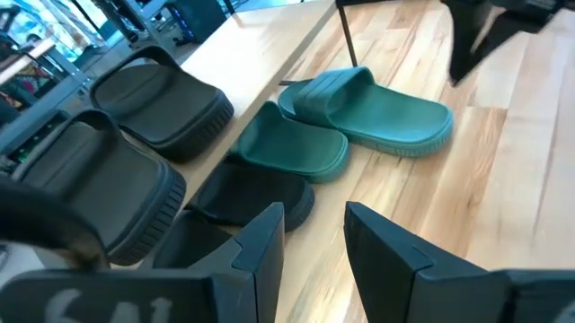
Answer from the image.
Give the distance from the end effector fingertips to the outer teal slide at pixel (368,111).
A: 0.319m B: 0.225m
A: 0.319m
